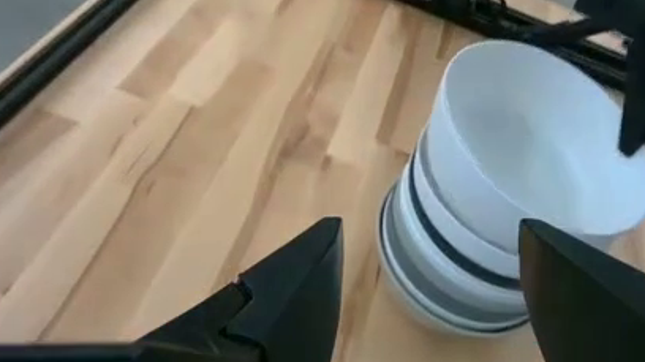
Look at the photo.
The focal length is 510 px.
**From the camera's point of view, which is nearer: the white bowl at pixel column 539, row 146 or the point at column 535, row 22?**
I'd say the white bowl at pixel column 539, row 146.

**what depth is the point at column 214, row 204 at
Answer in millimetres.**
Depth: 497 mm.

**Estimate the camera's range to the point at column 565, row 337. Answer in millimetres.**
Its depth is about 81 mm.

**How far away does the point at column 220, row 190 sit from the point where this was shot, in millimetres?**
I'd say 508 mm.

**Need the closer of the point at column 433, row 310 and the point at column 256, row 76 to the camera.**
The point at column 433, row 310, by the look of it.

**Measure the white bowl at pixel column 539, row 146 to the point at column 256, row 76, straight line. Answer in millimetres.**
Approximately 346 mm.

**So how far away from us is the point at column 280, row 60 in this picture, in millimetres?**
Roughly 629 mm from the viewpoint.

